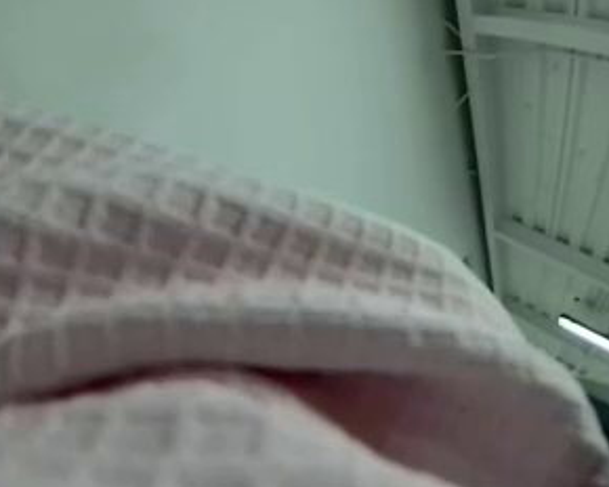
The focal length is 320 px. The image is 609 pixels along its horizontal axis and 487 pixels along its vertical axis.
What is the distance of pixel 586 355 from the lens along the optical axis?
320.6 centimetres

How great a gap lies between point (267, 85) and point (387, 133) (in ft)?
2.60

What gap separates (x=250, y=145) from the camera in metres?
1.46

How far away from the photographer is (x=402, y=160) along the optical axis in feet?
6.47

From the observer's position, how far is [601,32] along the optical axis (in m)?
0.82

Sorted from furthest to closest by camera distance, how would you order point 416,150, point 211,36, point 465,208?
point 465,208 > point 416,150 > point 211,36

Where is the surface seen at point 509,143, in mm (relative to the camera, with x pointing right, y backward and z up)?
(1556, -2067, 818)

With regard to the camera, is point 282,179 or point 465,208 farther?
point 465,208

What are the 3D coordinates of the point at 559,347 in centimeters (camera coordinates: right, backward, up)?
(363.3, -357.6, -170.2)

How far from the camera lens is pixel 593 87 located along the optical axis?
3.813 ft

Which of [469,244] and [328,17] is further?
[469,244]

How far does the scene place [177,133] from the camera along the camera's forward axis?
1284 mm

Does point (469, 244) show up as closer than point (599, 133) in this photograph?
No

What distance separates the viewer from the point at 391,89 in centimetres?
166.9

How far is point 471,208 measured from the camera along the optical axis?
2729 millimetres

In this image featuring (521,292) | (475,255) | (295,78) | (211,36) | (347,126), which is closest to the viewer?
(211,36)

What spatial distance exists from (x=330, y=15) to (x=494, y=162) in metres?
1.77

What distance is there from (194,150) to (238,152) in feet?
0.61

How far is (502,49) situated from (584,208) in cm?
145.3

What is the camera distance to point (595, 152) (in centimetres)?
141.9

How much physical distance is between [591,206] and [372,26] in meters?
2.09

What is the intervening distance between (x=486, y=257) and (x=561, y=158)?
1.95 meters

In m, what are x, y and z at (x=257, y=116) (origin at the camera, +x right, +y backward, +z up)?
(-0.227, -1.408, 0.540)
